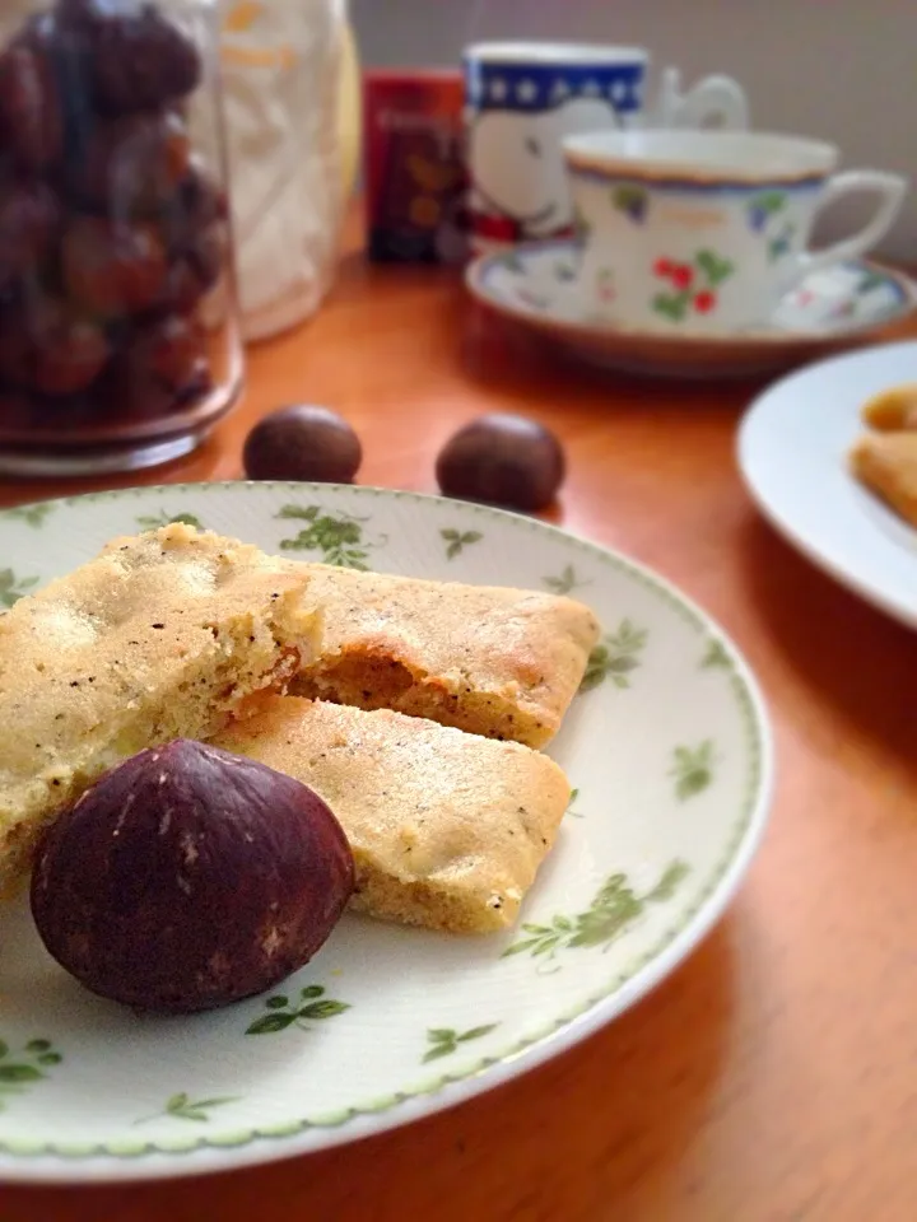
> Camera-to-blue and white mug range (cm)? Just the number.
72.9
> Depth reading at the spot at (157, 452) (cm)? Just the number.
58.7
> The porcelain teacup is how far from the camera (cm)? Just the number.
63.4
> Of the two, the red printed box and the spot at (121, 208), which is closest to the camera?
spot at (121, 208)
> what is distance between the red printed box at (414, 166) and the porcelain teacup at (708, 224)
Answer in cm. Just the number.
19.1
